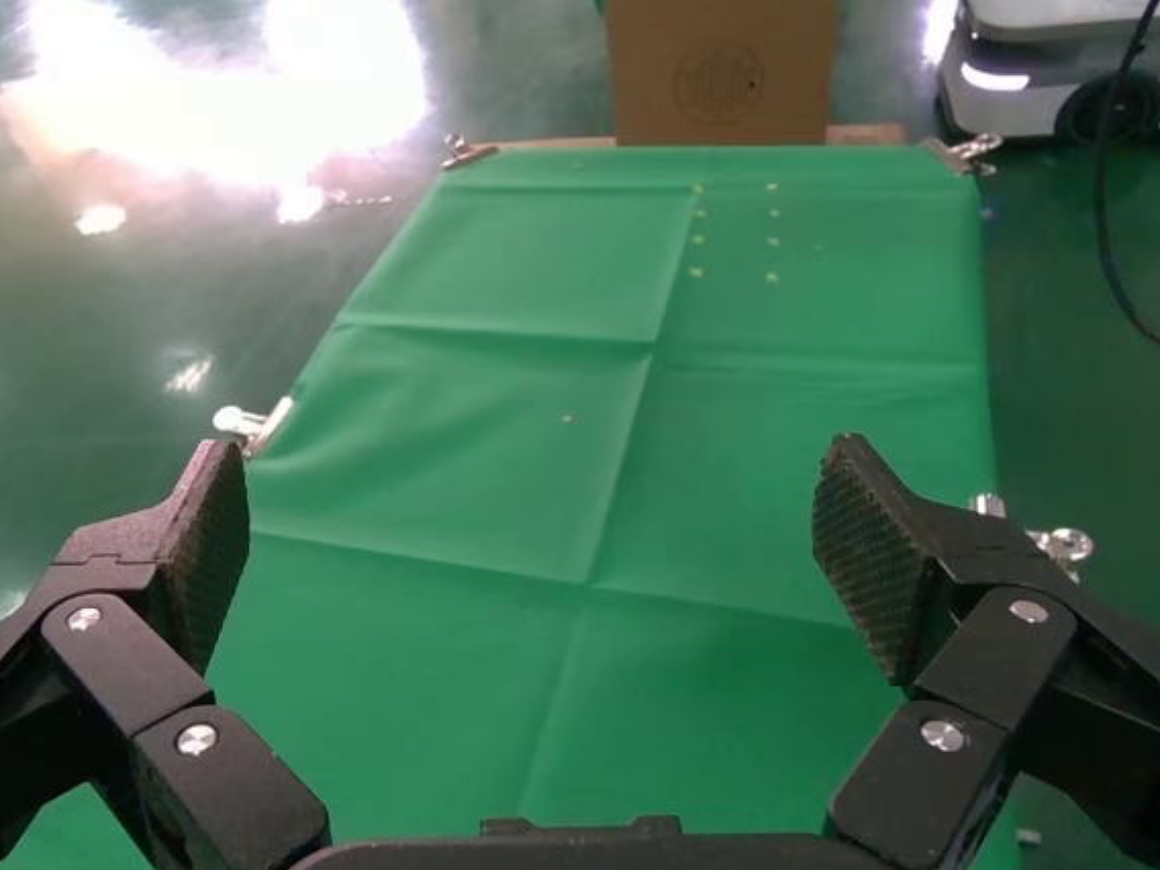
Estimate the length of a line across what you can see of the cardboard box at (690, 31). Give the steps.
True span ≈ 36.0 cm
Edges: (609, 31), (836, 31)
Apparent span = 836 − 609 = 227 px
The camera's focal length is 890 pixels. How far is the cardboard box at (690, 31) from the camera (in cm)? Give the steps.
Depth = focal length × true span / apparent span = 890 × 36.0 / 227 = 141.1 cm
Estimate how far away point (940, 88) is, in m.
2.125
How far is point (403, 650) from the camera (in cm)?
60.3
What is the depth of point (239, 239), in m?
2.303
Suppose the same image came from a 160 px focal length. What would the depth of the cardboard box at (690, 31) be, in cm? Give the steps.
Depth = focal length × true span / apparent span = 160 × 36.0 / 227 = 25.4 cm
